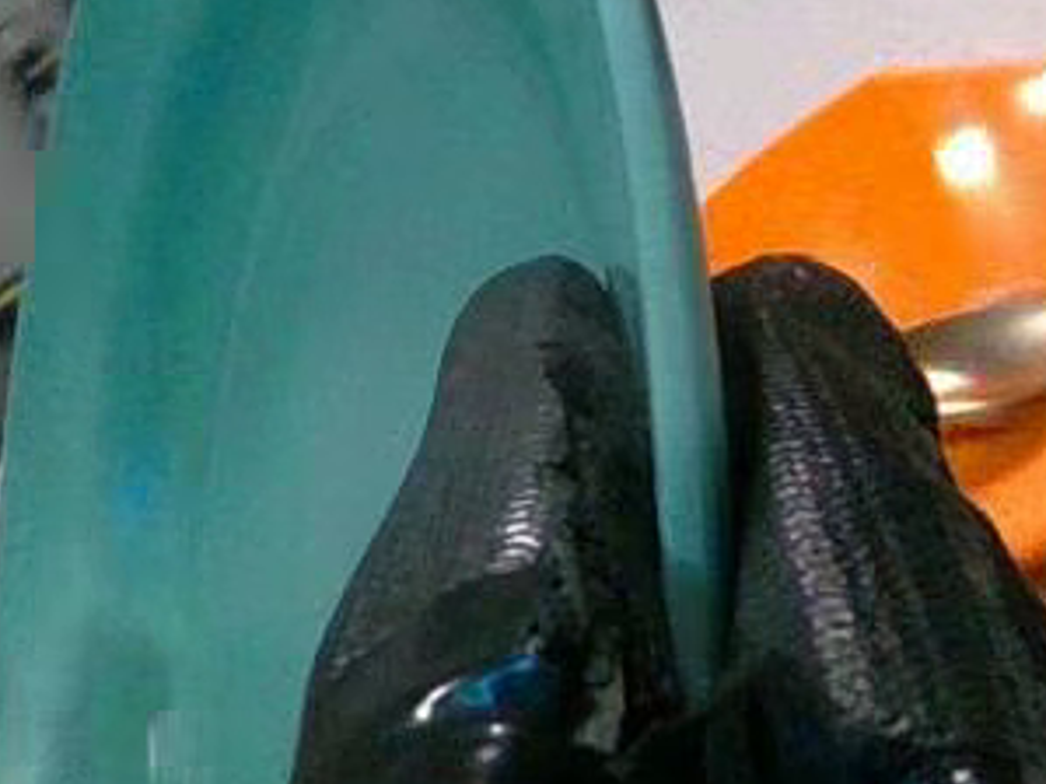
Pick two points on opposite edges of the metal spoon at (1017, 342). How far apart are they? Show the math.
Physical span ≈ 2.4 cm
Edges: (1003, 300), (1036, 399)
Span in pixels = √((1036 - 1003)² + (399 - 300)²) = 104 px
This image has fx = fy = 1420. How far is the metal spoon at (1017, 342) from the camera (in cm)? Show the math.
Depth = focal length · physical span / span in pixels = 1420 · 2.4 / 104 = 32.8 cm
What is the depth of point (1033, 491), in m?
0.31
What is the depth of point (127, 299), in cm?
21.9
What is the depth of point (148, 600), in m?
0.22
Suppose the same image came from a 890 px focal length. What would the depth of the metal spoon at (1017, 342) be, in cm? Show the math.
Depth = focal length · physical span / span in pixels = 890 · 2.4 / 104 = 20.5 cm
